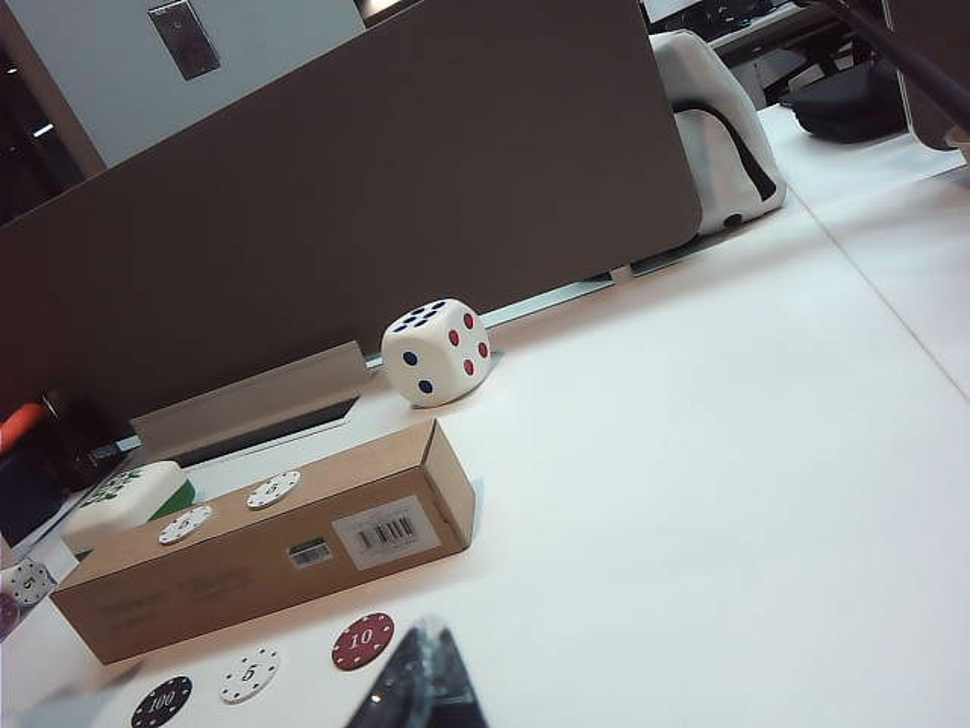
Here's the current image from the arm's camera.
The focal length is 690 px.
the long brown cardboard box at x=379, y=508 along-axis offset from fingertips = 25.6 centimetres.
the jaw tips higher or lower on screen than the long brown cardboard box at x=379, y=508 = Lower.
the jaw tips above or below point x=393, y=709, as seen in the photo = Above.
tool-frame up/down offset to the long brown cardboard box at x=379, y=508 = Down: 22.2 centimetres.
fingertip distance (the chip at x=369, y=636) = 33.3 centimetres.
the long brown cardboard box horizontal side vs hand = Left.
